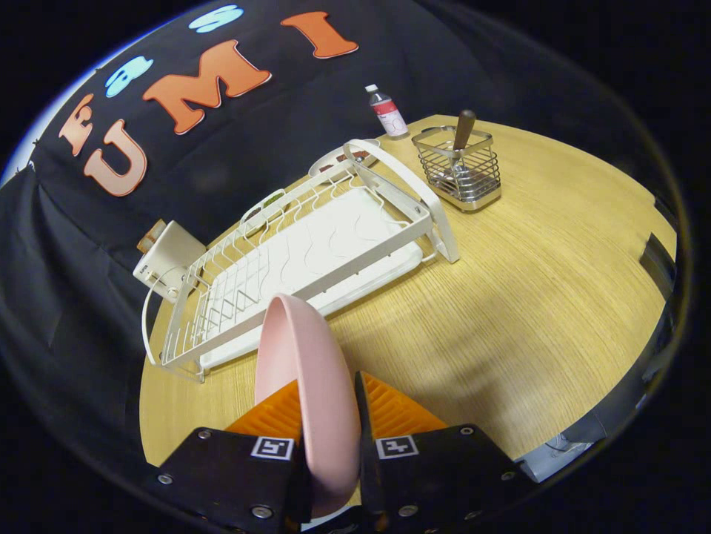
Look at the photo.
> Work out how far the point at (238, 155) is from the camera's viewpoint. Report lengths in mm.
About 586 mm.
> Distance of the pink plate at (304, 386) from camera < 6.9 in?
Yes.
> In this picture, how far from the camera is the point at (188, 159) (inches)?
About 21.2 in.
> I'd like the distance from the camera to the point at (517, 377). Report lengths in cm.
About 13.4 cm.
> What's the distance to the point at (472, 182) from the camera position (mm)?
About 241 mm.
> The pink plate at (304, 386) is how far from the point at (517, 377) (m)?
About 0.159 m.
